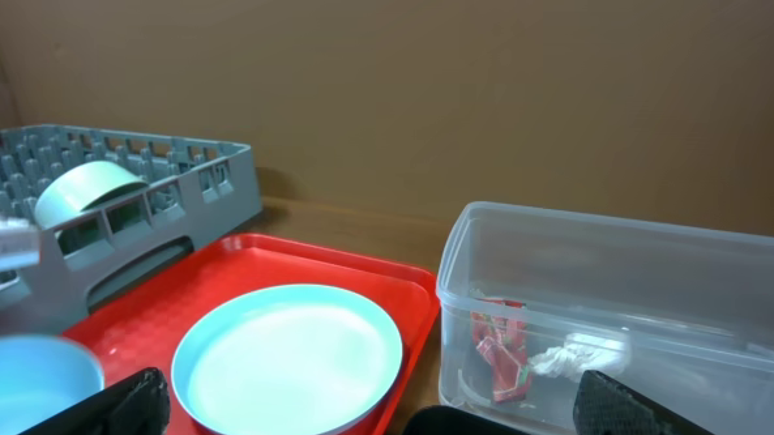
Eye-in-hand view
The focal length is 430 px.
**Robot self-check: advance 9 cm in gripper direction; still short of the blue plate near (29,374)? (yes/no)**
Yes.

**Is the blue plate near (29,374) on the gripper's right or left side?**
left

